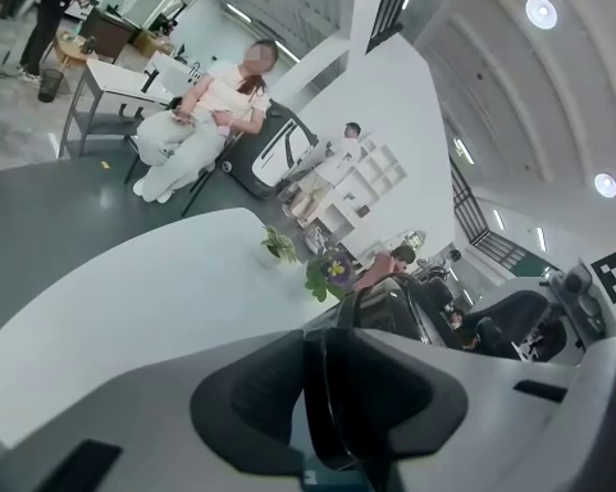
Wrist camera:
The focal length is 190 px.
depth of the point at 182,77
[A] 2.8 m
[B] 5.1 m
[C] 0.9 m
[D] 1.5 m
Answer:
A
depth of the point at 370,197
[A] 4.9 m
[B] 3.3 m
[C] 2.3 m
[D] 7.1 m
Answer:
B
depth of the point at 369,127
[A] 11.7 m
[B] 4.6 m
[C] 7.4 m
[D] 2.9 m
Answer:
D
depth of the point at 240,72
[A] 0.9 m
[B] 0.5 m
Answer:
A
depth of the point at 305,299
[A] 0.5 m
[B] 0.1 m
[C] 0.3 m
[D] 0.2 m
Answer:
A
depth of the point at 302,142
[A] 0.5 m
[B] 1.0 m
[C] 2.1 m
Answer:
C
